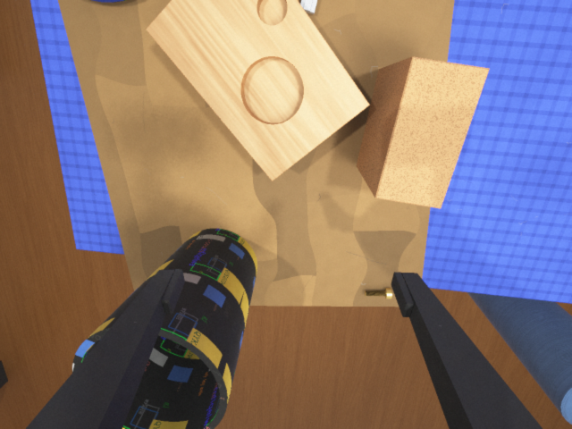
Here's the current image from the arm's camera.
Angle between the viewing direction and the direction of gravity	21 deg
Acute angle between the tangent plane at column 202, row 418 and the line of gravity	2 deg
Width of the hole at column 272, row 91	4.3 cm
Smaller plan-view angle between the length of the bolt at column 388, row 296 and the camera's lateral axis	3 deg
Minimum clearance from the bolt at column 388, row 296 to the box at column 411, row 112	12.2 cm
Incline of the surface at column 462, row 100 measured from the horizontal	0 deg
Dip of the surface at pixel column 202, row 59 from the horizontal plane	0 deg
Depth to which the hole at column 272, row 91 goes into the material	1.2 cm
